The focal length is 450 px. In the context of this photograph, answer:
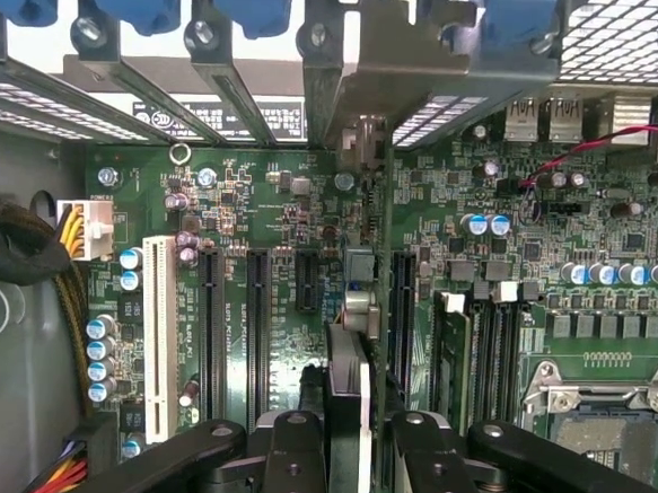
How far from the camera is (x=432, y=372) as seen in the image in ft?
0.645

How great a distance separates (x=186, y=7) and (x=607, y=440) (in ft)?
0.775

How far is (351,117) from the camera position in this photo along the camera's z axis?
118 mm

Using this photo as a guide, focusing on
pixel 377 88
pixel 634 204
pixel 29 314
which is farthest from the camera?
pixel 634 204

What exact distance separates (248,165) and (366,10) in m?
0.118

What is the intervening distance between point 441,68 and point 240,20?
1.41 inches

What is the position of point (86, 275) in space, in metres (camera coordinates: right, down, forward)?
(-0.105, 0.013, 0.189)

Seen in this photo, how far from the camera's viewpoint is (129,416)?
0.192 meters

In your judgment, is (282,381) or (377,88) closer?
(377,88)

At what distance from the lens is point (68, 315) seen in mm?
184

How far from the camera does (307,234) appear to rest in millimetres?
192

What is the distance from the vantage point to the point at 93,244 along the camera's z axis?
171 mm

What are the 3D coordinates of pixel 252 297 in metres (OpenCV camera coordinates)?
(-0.033, 0.022, 0.192)

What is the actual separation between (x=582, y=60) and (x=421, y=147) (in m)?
0.065

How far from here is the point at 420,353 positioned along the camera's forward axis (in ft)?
0.647

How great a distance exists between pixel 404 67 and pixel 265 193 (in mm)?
118

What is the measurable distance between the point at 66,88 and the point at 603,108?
0.179 meters

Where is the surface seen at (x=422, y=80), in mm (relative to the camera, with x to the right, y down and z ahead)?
(18, -32, 85)

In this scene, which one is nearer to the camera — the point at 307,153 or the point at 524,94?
the point at 524,94

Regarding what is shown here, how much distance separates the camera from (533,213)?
19.3cm

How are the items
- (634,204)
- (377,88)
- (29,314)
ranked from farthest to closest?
(634,204) > (29,314) > (377,88)

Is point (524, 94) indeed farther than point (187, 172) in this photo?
No

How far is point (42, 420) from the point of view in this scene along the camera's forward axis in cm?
17.1
